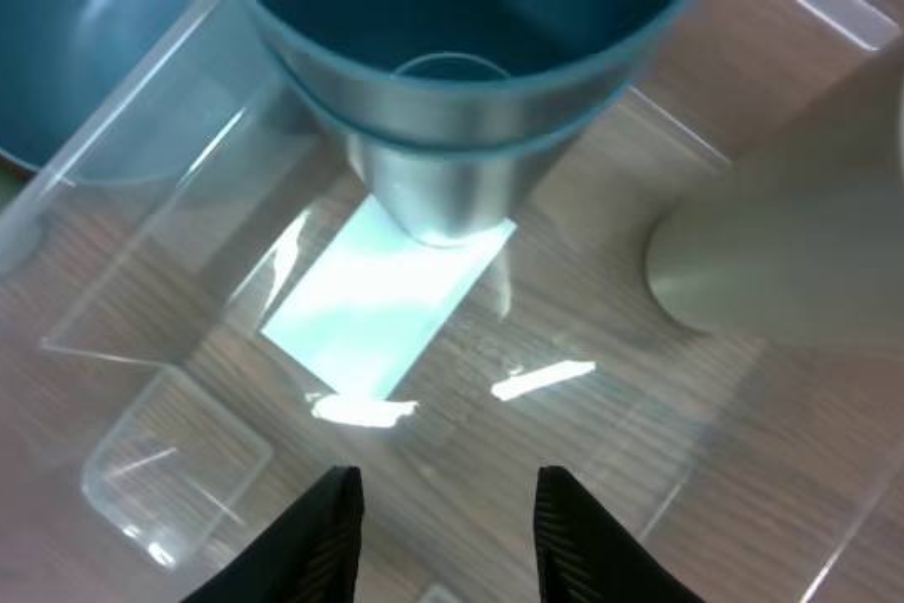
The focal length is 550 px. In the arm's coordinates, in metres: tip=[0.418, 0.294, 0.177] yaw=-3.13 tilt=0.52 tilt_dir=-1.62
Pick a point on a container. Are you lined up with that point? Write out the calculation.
Container: pixel (817, 252)
Where the gripper would land: (428, 402)
Error right in the image ≈ 0.100 m
Error up in the image ≈ 0.052 m
Image right, in the arm's axes = (cos(yaw), sin(yaw)) = (cos(-3.13), sin(-3.13)) = (-1.000, -0.012)
Image up, in the arm's axes = (-sin(yaw), cos(yaw)) = (0.012, -1.000)
Move = error right * image right + error up * image up = 0.100 * (-1.000, -0.012) + 0.052 * (0.012, -1.000) = (-0.099, -0.053) m
Target = tip + move = (0.418, 0.294) + (-0.099, -0.053) = (0.319, 0.241) m
Distance to move = sqrt((-0.099)^2 + (-0.053)^2) = 0.112 m
Lined up (within 0.02 m)? 0.112 >= 0.02, so no
